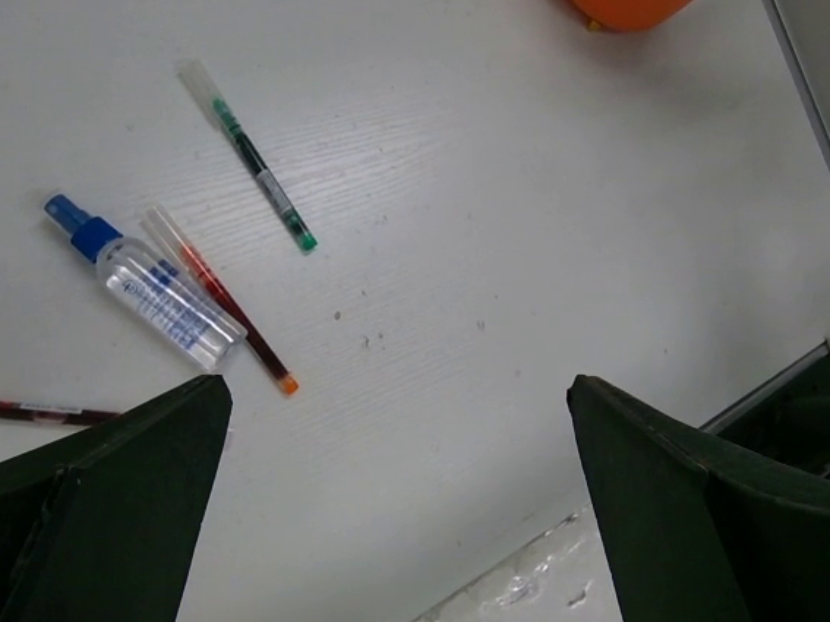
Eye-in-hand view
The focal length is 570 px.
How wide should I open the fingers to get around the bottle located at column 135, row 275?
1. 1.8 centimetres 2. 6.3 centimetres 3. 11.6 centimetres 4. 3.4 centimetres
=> 4
